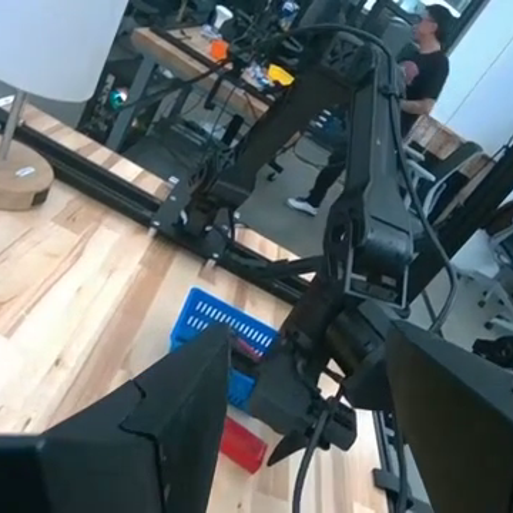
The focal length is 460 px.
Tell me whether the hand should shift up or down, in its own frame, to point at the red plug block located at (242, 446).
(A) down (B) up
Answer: A
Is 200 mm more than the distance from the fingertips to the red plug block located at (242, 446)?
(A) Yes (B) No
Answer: B
